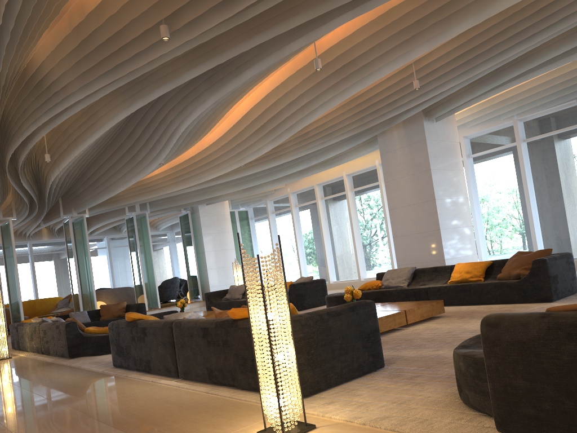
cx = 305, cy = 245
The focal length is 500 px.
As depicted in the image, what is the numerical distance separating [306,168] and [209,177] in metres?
2.89

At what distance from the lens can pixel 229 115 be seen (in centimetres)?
967

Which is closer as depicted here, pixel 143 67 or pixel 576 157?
pixel 143 67

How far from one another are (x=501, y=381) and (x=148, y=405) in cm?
291

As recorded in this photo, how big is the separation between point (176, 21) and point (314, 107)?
373 cm

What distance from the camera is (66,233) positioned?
51.0ft

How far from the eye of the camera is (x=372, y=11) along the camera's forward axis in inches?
251

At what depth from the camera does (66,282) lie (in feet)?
70.9

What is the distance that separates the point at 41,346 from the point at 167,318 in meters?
4.83

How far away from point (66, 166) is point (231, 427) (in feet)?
28.8

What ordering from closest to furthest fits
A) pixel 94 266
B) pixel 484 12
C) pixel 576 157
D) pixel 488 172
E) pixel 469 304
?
1. pixel 484 12
2. pixel 469 304
3. pixel 576 157
4. pixel 488 172
5. pixel 94 266

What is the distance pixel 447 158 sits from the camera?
1069cm

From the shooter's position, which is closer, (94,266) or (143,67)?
(143,67)

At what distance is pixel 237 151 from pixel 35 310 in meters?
11.3

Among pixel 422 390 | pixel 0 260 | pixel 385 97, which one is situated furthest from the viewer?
pixel 0 260

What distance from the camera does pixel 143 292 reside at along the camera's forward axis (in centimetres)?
1622

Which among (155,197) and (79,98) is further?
(155,197)

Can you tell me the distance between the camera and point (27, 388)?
226 inches

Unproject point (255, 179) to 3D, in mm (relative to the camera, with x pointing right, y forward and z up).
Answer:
(-1486, 14774, 1961)

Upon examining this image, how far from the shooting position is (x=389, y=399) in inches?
127

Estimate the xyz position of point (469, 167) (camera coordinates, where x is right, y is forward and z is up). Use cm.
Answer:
(403, 1233, 193)

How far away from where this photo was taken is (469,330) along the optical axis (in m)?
5.27

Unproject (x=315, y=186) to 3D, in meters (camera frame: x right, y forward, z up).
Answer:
(0.31, 16.51, 1.95)
